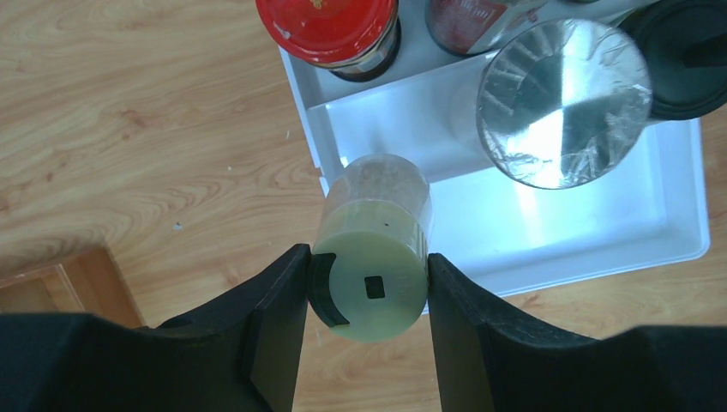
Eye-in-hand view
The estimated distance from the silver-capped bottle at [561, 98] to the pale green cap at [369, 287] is 109 mm.
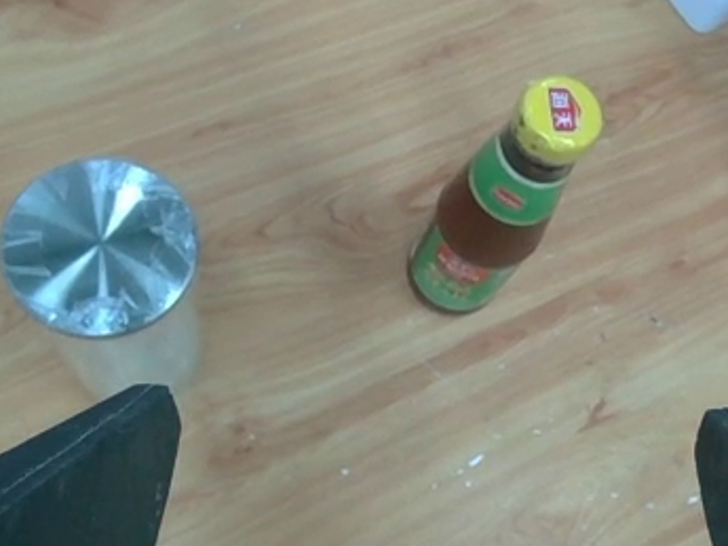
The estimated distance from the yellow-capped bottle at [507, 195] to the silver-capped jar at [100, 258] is 162 mm.
